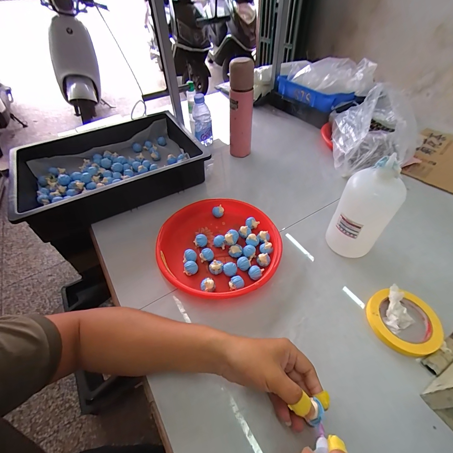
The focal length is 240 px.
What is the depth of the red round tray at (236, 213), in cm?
52.0
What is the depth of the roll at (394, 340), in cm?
41.1
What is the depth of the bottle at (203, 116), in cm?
74.6
